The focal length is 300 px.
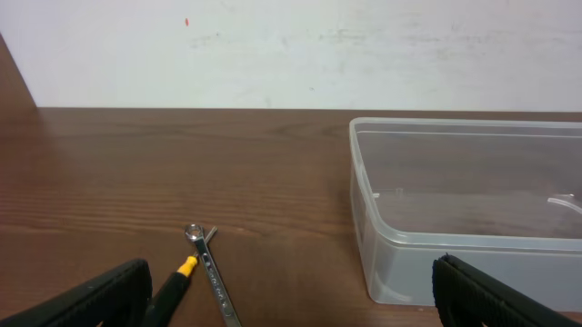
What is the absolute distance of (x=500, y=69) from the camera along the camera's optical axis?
0.554m

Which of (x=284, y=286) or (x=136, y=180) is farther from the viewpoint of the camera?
(x=136, y=180)

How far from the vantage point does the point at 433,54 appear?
0.546 meters

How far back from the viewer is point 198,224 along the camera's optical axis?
35.1 centimetres

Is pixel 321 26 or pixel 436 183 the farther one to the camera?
pixel 321 26

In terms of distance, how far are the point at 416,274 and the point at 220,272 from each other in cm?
18.1

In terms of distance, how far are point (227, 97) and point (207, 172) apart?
0.247m

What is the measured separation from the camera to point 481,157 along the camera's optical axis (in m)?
0.351

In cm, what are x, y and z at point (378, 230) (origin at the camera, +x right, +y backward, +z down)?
(6.0, -20.6, 4.6)

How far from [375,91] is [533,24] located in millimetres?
284

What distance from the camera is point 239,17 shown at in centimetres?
54.6

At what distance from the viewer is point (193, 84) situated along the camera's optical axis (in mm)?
627

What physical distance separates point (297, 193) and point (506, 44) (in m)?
0.477

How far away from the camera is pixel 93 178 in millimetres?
434

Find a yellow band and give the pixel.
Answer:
[188,265]

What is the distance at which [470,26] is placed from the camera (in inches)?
20.21

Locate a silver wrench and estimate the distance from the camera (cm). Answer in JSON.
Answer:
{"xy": [211, 272], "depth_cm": 28.4}

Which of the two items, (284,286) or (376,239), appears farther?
(284,286)

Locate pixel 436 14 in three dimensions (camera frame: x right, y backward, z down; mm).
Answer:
(246, -504, -259)
